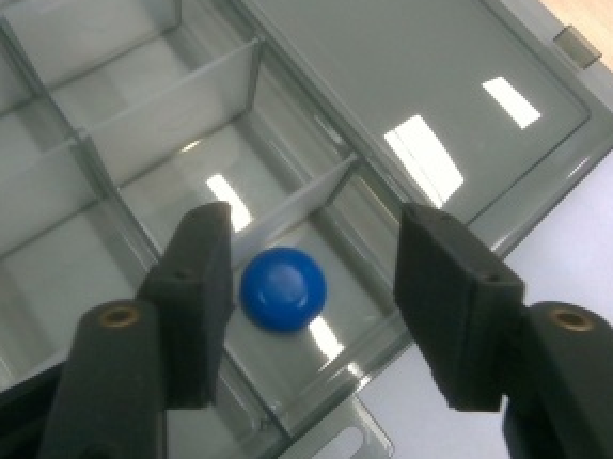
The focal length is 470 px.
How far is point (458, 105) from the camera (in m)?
0.194
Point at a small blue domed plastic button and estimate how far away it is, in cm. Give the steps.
Position in the image: (285, 291)
Edges: (283, 248), (283, 331)
Size in pixels = 331 - 248 = 83 px
Actual size ≈ 2.7 cm
Distance = focal length × actual size / size in pixels = 470 × 2.7 / 83 = 15.3 cm
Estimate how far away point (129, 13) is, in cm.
16.8
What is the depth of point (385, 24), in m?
0.204
